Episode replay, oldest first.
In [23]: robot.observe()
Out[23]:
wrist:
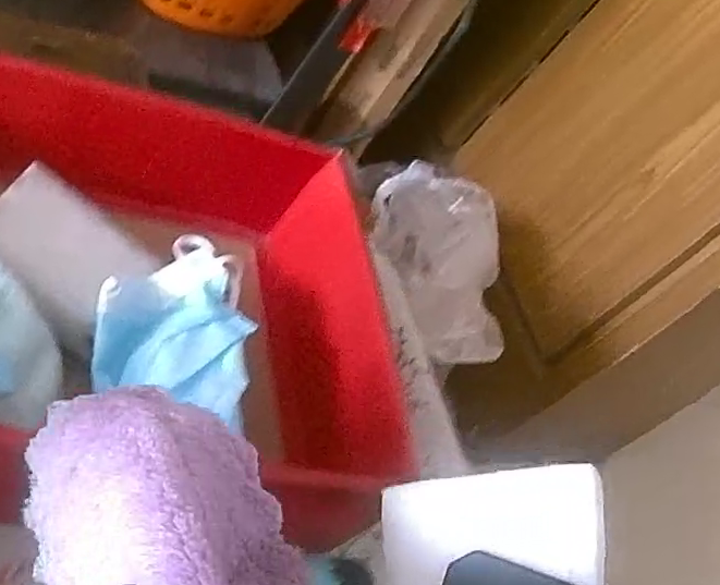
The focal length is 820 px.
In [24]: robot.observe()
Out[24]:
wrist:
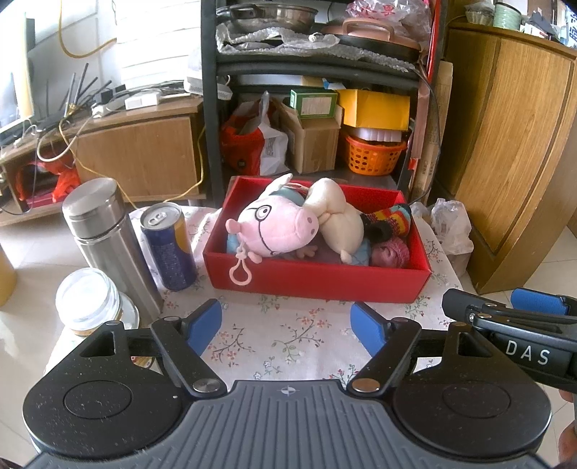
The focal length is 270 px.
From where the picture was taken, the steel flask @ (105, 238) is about 8.2 in away.
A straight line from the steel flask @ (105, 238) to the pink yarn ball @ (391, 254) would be 13.6 in long.
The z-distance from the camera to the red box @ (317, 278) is 12.7 in.
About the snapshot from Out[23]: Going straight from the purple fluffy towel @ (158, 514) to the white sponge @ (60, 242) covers 8.4 in.
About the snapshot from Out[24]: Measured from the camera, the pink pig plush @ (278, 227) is 10.8 in away.
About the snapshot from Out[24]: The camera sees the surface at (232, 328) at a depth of 12.5 in.
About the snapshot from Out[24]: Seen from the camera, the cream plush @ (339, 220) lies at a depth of 12.6 in.
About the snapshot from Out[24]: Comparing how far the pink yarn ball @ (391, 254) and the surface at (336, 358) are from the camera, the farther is the pink yarn ball @ (391, 254).
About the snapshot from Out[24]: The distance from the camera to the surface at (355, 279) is 12.5 in.
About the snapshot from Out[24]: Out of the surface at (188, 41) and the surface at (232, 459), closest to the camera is the surface at (232, 459).
